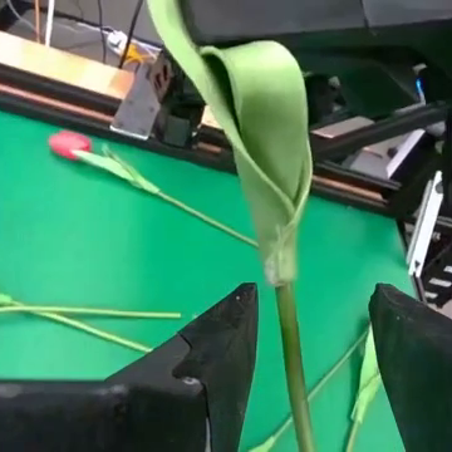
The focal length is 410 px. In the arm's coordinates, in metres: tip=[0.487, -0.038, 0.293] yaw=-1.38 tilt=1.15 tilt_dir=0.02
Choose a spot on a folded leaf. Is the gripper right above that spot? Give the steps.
Folded leaf: pixel (268, 119)
Spot straight below the gripper: below the image
Error right in the image ≈ -0.028 m
Error up in the image ≈ 0.004 m
Image right, in the arm's axes = (cos(yaw), sin(yaw)) = (cos(-1.38), sin(-1.38)) = (0.190, -0.982)
Image up, in the arm's axes = (-sin(yaw), cos(yaw)) = (0.982, 0.190)
Move = error right × image right + error up × image up = -0.028 × (0.190, -0.982) + 0.004 × (0.982, 0.190) = (-0.001, 0.028) m
Target = tip + move = (0.487, -0.038) + (-0.001, 0.028) = (0.486, -0.010) m
Length of the move = √((-0.001)² + 0.028²) = 0.028 m
Lined up (within 0.02 m)? 0.028 ≥ 0.02, so no
